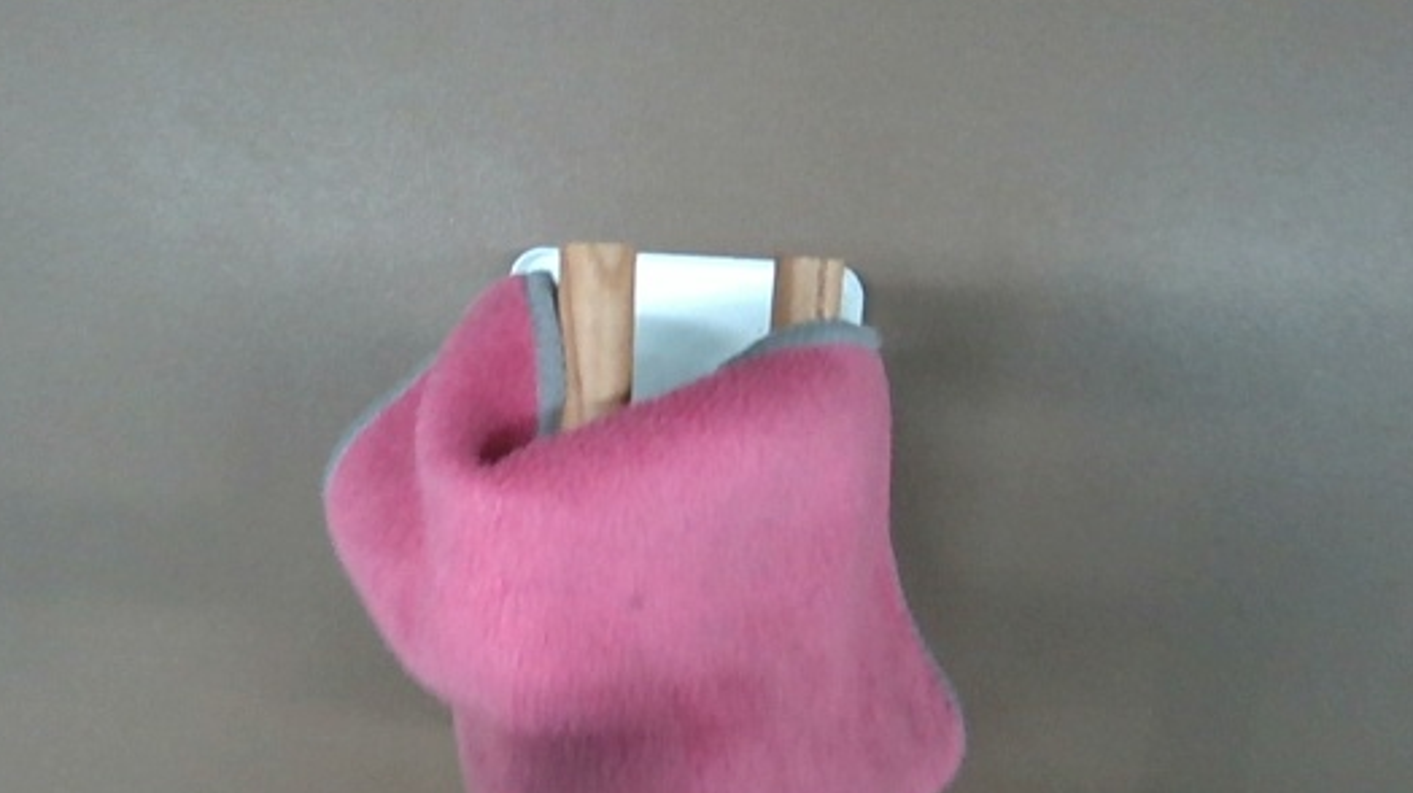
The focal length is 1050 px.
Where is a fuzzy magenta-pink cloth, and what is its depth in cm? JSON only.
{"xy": [648, 602], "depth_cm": 19.5}
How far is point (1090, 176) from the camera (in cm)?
31.0
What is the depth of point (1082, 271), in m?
0.317
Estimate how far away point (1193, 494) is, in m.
0.333
